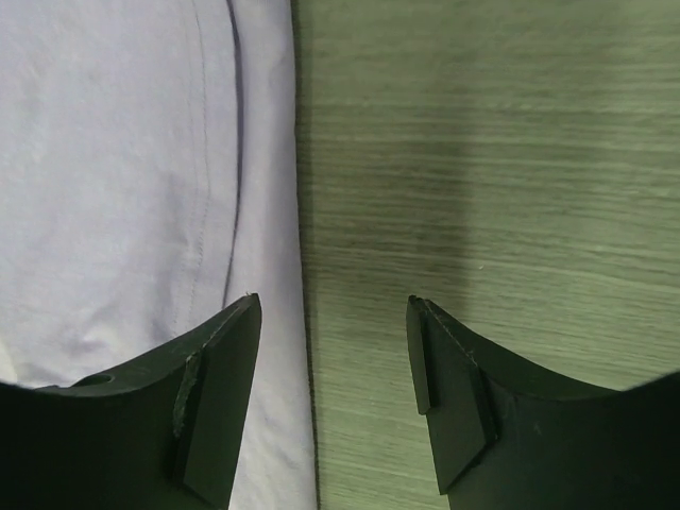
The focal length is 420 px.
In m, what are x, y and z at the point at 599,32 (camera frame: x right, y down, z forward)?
(0.080, -0.069, 0.127)

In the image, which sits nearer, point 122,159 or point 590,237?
point 590,237

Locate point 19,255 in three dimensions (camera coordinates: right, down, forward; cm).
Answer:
(-15.3, 0.1, 19.6)

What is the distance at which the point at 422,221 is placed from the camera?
0.500 ft

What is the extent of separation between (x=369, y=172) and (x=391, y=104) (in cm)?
2.5

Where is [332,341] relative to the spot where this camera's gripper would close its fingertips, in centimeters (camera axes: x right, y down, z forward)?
(-0.1, 1.8, 2.2)

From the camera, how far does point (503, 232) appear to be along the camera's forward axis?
0.482 feet

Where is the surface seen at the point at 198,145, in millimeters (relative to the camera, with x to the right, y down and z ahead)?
(-55, -42, 160)

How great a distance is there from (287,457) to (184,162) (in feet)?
0.445

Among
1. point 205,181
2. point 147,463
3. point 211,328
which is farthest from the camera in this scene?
point 205,181

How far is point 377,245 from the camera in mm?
158

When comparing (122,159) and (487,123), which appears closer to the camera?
(487,123)

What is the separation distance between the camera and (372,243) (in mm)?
158

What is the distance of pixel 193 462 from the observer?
8.4 cm

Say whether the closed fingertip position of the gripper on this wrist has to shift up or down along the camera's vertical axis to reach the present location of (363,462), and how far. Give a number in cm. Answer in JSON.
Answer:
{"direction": "down", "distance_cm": 7.3}

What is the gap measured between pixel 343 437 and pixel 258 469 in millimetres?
46

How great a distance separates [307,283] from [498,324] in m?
0.075

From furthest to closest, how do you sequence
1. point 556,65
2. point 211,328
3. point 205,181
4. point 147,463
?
point 205,181
point 556,65
point 211,328
point 147,463

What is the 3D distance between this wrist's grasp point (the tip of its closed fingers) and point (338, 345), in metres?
0.029

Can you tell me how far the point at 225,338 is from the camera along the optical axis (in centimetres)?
10.4

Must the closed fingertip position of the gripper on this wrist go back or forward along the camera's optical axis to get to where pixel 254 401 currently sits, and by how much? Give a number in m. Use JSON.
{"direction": "forward", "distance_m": 0.034}

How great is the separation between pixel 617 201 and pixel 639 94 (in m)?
0.034

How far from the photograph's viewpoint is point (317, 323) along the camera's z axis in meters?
0.171

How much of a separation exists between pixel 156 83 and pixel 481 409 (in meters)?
0.156

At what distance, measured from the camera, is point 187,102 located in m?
0.156

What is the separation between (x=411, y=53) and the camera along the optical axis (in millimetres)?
140
